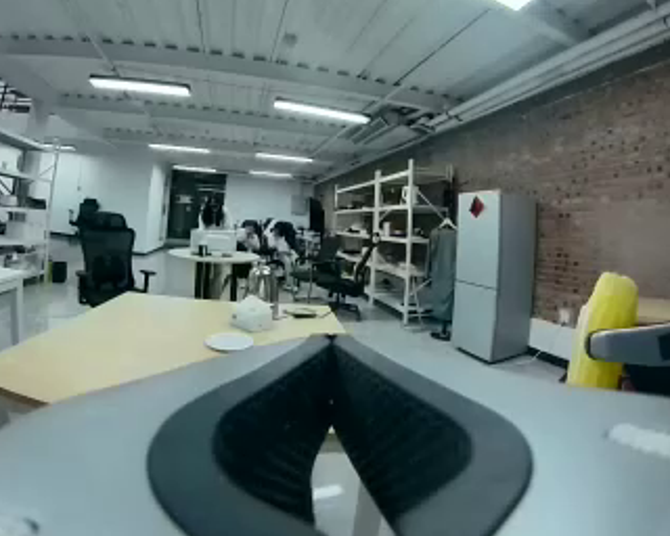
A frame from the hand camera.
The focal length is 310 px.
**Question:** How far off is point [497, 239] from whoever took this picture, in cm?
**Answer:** Roughly 250.7 cm

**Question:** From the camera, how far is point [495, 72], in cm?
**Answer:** Roughly 271.8 cm

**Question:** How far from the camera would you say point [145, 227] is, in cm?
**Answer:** Roughly 507.3 cm

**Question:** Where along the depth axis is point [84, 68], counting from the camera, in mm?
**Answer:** Roughly 2665 mm

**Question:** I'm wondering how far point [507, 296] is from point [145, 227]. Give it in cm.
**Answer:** Roughly 551.3 cm

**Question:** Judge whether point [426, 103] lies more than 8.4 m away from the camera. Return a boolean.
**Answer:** False

